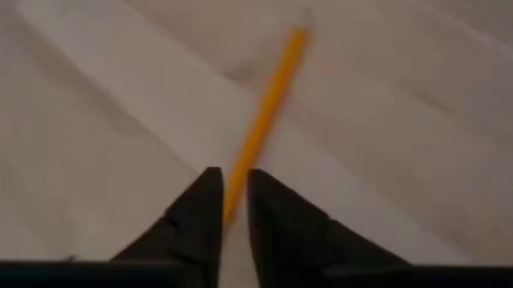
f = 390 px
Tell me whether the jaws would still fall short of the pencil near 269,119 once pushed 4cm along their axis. yep
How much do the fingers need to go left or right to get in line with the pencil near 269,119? right: 2.0cm
